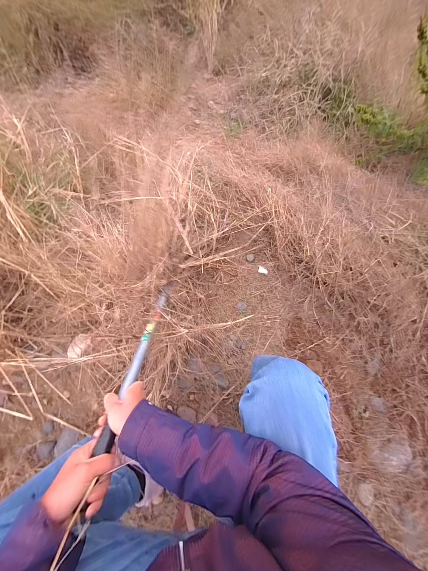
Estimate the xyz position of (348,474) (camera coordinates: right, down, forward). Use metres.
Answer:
(0.433, 0.607, 0.671)

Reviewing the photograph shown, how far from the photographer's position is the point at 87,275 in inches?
28.63

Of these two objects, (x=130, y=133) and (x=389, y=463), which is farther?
(x=130, y=133)

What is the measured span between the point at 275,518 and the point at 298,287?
81.5 cm

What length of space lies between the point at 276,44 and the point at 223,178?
5.693 ft

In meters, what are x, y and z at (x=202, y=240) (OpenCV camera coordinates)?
(-0.047, -0.183, 0.838)

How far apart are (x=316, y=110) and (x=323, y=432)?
78.59 inches

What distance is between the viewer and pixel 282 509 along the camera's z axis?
23.9cm

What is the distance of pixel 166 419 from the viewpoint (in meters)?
0.36

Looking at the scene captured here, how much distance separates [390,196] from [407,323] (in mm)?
666

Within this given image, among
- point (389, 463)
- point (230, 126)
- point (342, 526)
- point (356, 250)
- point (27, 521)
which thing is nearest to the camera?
point (342, 526)

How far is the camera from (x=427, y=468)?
681 mm

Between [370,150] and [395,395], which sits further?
[370,150]

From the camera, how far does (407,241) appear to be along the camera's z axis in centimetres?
97.2

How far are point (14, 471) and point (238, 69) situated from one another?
287.3 cm

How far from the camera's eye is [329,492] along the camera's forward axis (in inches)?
10.06

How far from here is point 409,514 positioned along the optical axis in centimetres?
64.2

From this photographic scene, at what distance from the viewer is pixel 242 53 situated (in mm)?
1877

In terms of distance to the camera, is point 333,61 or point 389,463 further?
point 333,61

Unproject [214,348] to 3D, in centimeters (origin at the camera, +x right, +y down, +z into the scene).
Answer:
(0.2, 23.9, 79.2)

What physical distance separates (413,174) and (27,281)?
198.7 centimetres

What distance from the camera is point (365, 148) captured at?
1441mm

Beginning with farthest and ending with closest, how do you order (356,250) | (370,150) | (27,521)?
1. (370,150)
2. (356,250)
3. (27,521)
